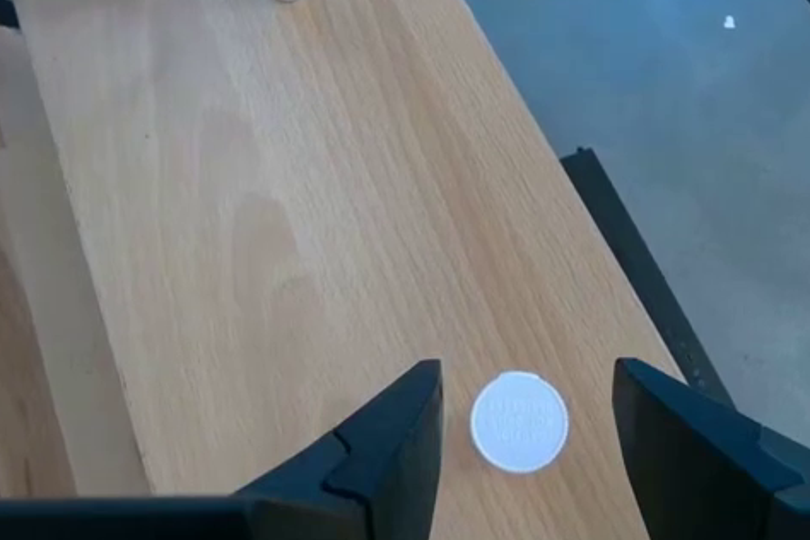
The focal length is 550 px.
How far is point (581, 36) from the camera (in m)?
1.449
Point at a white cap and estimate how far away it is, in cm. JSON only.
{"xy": [520, 412], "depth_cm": 14.7}
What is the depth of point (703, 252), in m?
1.286
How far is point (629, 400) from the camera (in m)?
0.097
